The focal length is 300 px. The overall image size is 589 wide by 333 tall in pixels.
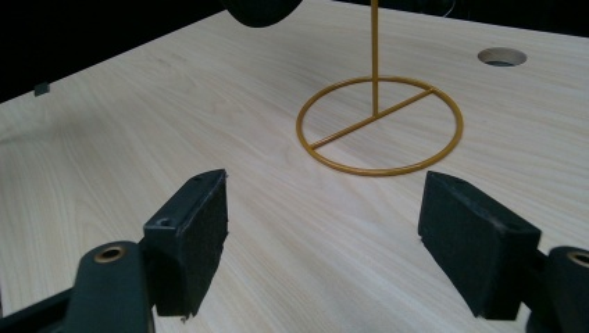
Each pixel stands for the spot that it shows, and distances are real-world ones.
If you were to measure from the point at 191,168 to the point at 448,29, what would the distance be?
39.6cm

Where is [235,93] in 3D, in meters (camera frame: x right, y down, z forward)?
(-0.076, -0.094, 0.392)

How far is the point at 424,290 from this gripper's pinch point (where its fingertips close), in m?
0.120

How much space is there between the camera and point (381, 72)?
1.212 feet

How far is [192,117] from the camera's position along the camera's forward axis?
0.369 meters

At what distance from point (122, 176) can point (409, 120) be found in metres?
0.294

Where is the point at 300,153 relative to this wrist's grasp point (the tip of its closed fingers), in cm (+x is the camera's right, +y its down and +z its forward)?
(-0.2, -1.9, 17.7)

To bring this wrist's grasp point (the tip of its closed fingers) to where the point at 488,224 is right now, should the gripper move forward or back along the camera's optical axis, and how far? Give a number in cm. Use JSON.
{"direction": "back", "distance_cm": 4.3}

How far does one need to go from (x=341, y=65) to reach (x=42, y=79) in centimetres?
57.0

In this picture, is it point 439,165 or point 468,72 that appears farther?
point 468,72

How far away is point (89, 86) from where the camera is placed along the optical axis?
48.6 centimetres

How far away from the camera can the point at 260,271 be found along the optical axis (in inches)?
8.22

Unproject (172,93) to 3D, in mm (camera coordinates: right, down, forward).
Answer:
(-169, -102, 421)

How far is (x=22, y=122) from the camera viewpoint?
17.00 inches

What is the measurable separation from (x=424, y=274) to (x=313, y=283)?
0.230ft

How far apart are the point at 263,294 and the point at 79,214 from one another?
0.657 ft

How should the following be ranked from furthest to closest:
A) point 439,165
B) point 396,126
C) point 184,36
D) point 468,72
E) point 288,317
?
point 184,36 > point 468,72 > point 396,126 > point 439,165 > point 288,317

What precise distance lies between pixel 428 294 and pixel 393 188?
0.281ft

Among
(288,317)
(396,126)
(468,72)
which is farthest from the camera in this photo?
(468,72)

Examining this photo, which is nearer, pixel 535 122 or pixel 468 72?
pixel 535 122

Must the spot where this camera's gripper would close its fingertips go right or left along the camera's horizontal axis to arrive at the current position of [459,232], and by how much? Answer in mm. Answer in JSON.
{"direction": "right", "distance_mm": 35}

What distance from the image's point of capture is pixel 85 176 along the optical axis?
1.042ft

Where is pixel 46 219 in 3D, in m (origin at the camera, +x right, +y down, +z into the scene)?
(-0.231, 0.050, 0.280)

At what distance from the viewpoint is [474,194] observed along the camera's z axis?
0.081 meters

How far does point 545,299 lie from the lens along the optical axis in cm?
6.0

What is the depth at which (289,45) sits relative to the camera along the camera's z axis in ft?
1.552

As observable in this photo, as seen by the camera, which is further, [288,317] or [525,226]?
[288,317]
